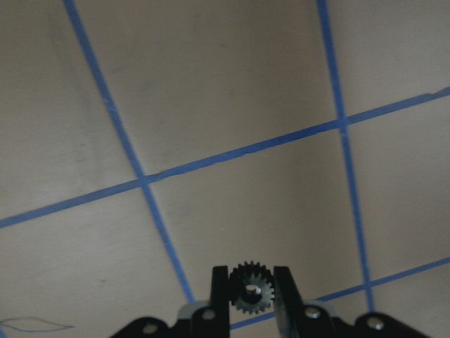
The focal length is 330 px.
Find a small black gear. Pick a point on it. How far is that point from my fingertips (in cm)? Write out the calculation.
Where the fingertips would meet: pixel (250, 286), depth ≈ 16.0 cm
Small black gear: pixel (252, 296), depth ≈ 15.0 cm
Forward = object depth - fingertip depth = 15.0 - 16.0 = -1.0 cm
Right of the fingertips ≈ 0.0 cm
Down from the fingertips ≈ 0.0 cm
Distance = √(forward² + right² + down²) = √((-1.0)² + 0.0² + 0.0²) = 1.0 cm
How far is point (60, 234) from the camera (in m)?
0.378
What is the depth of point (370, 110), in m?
0.370
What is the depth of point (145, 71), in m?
0.332
